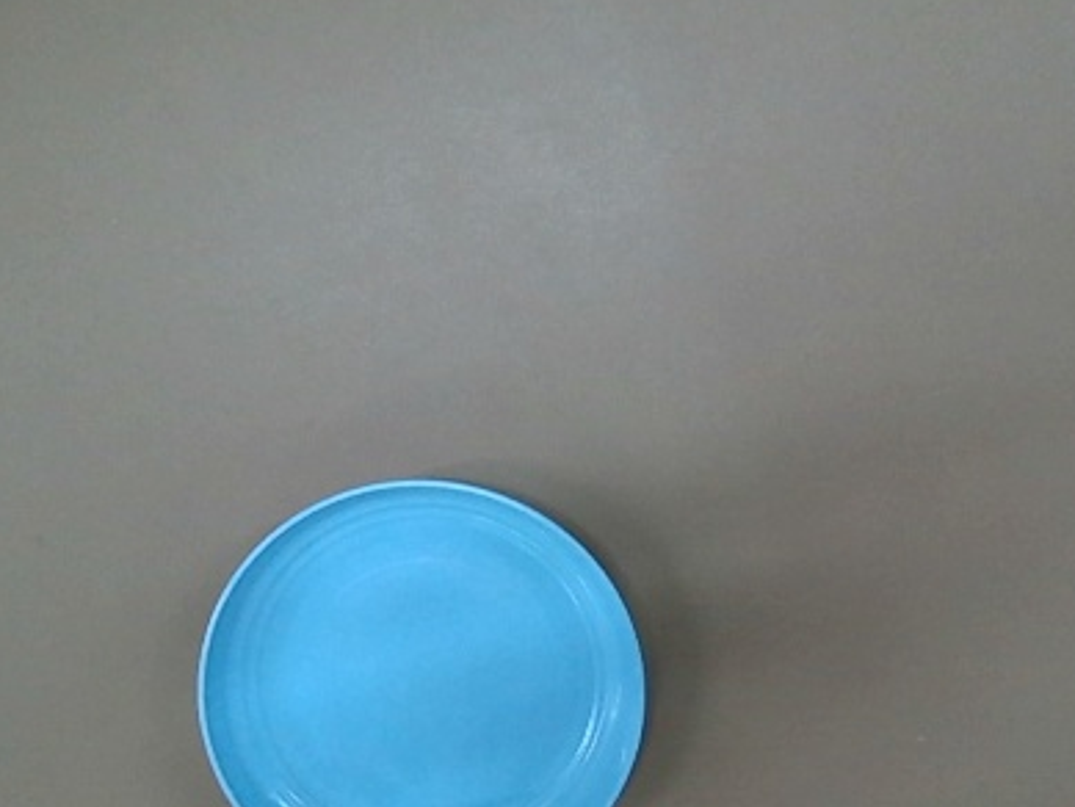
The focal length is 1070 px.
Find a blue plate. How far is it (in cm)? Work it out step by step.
Location: (424, 692)
Opposite edges: (200, 693), (642, 693)
Size in pixels = 642 - 200 = 442 px
Real size ~ 19.7 cm
Distance from the camera = focal length * real size / size in pixels = 1070 * 19.7 / 442 = 47.7 cm
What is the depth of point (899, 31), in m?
0.471
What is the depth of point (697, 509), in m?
0.495
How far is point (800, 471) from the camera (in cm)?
49.4
